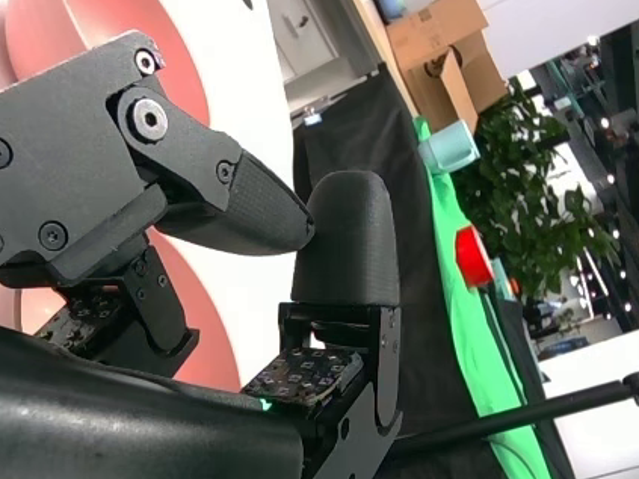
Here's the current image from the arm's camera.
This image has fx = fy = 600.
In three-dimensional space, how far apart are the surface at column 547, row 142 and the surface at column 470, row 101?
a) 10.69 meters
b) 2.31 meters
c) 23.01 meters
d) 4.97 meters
b
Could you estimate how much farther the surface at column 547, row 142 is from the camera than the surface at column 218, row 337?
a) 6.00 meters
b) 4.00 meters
b
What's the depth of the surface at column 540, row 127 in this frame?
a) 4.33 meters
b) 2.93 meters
a
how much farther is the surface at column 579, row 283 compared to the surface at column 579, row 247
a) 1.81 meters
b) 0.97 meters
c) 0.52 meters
b
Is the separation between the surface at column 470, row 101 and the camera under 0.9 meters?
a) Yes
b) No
b
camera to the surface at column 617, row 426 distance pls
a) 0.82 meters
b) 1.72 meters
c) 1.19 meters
b
